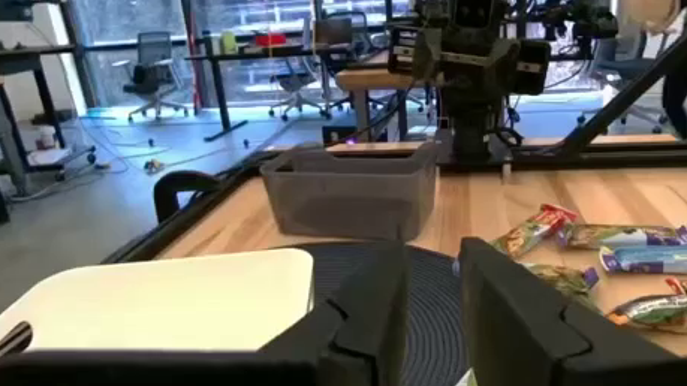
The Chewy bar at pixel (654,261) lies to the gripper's right.
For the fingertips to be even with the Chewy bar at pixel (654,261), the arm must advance 29.8 cm.
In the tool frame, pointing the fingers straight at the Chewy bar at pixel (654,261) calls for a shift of 23.3 cm right and 16.9 cm down.
